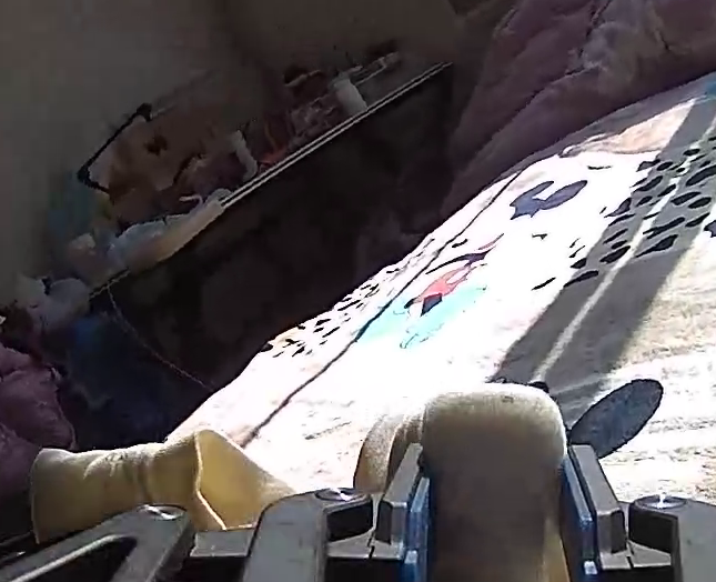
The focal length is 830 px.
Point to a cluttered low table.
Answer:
(244, 184)

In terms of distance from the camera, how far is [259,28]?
7.562 ft

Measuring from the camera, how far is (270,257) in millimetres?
1724

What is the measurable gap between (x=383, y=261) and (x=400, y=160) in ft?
1.111

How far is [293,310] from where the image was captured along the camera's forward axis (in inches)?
68.73

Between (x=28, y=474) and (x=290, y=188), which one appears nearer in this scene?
(x=28, y=474)

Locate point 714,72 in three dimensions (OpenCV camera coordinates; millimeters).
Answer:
(530, -332, 1137)

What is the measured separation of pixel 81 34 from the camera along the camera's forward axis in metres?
2.057

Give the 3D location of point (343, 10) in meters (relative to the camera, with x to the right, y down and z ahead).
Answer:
(-0.053, -0.732, 2.098)

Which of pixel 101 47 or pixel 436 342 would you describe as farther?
pixel 101 47

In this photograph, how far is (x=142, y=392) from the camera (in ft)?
4.768

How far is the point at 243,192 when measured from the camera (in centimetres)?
150.6

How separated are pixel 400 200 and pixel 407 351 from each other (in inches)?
48.75

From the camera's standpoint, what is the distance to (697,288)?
0.497 meters

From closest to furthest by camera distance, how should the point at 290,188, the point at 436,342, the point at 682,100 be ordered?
the point at 436,342 < the point at 682,100 < the point at 290,188

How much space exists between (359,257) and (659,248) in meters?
1.341

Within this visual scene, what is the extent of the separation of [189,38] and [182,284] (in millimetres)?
1026

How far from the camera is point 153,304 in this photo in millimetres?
1538
